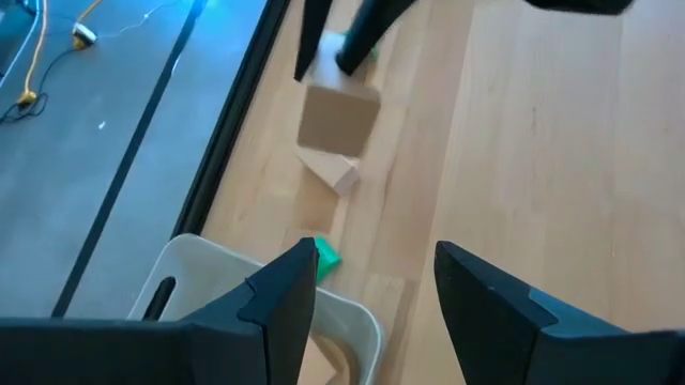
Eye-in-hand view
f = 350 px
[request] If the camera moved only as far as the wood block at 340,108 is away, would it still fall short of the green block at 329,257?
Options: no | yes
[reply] yes
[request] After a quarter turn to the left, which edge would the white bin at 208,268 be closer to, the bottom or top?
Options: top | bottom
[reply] bottom
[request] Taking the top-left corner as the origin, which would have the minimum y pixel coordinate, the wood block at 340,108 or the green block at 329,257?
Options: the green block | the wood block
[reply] the wood block
